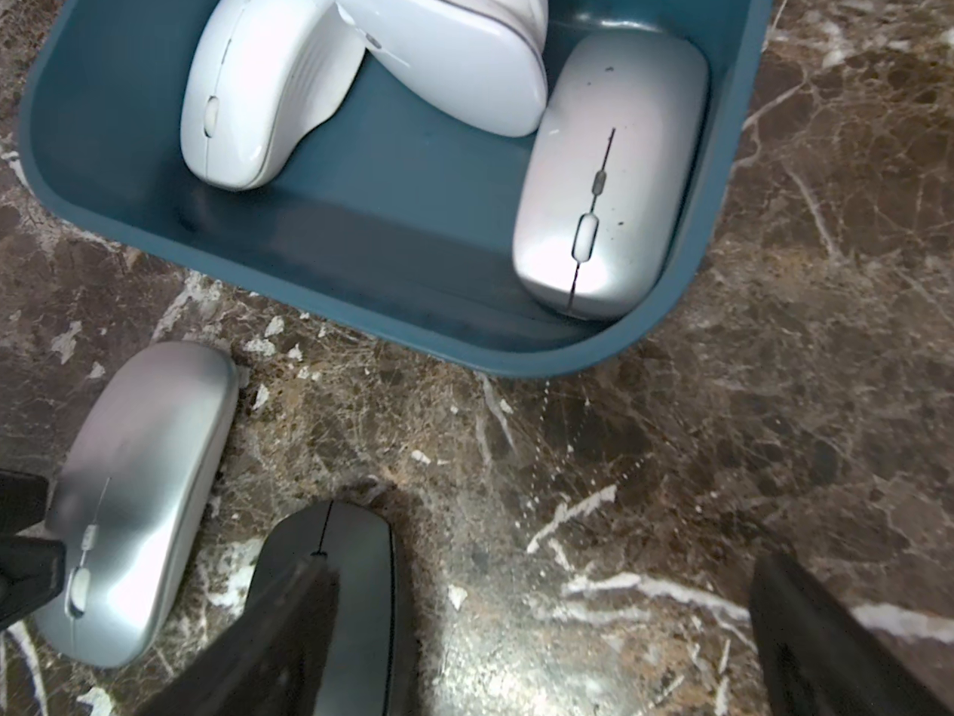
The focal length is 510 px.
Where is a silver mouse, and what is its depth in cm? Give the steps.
Location: (130, 493)
Endpoints: (59, 476), (198, 521)
Apparent span = sqrt((198 - 59)^2 + (521 - 476)^2) = 146 px
Physical span: about 5.6 cm
Depth = focal length * physical span / apparent span = 510 * 5.6 / 146 = 19.6 cm
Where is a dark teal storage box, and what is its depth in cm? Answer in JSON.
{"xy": [372, 238], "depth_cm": 21.9}
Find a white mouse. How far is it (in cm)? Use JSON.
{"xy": [277, 56], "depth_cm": 21.1}
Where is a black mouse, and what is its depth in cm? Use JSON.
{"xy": [367, 684], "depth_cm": 15.7}
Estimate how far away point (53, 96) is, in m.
0.187
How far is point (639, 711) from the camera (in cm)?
16.5
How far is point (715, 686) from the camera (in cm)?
16.3
